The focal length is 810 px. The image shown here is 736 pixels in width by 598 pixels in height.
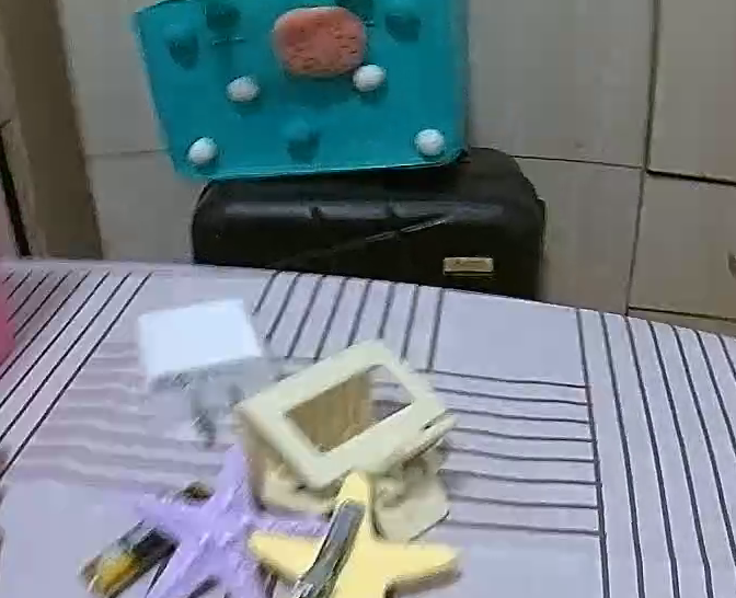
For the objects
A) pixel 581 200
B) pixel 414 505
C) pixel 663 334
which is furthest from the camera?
pixel 581 200

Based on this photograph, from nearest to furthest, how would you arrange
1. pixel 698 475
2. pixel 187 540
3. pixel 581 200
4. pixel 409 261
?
1. pixel 187 540
2. pixel 698 475
3. pixel 409 261
4. pixel 581 200

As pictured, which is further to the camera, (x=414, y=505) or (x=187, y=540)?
(x=414, y=505)

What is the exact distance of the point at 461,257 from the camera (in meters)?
0.816

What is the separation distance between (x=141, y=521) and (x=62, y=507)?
0.107 ft

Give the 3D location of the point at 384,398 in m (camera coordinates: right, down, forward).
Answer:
(0.005, 0.030, 0.249)

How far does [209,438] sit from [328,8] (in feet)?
1.920

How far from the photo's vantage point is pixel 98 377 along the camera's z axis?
28.9 cm

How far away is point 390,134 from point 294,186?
0.113 meters

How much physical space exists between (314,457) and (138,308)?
15.5cm

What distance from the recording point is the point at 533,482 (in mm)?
237

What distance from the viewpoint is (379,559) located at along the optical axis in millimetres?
193

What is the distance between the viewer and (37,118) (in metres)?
1.197

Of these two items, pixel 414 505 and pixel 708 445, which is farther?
pixel 708 445

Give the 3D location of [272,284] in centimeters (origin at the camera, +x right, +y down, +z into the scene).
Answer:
(-4.1, -0.7, 35.0)

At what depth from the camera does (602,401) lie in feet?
0.905

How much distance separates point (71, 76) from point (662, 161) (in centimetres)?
74.1

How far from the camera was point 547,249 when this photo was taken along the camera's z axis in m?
1.039

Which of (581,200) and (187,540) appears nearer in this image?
(187,540)

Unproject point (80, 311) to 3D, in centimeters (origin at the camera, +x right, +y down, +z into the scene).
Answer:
(-12.1, 0.2, 33.4)

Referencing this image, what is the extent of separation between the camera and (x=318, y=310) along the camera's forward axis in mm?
330

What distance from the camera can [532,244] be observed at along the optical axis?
81.5cm

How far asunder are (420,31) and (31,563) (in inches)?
26.41
